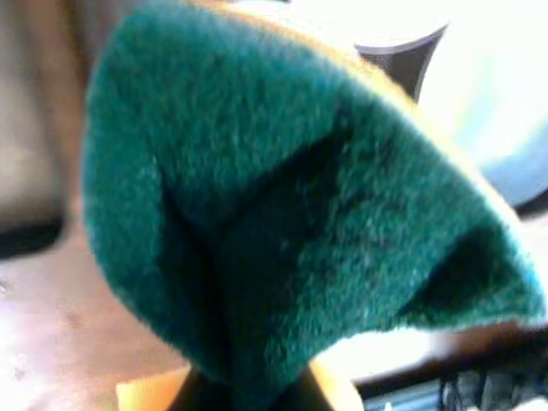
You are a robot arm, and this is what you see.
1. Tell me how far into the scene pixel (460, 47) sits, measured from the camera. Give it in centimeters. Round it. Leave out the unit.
32
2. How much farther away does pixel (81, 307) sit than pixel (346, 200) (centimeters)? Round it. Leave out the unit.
24
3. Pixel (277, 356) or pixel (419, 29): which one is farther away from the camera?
pixel (419, 29)
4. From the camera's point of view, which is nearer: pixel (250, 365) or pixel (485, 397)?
pixel (250, 365)
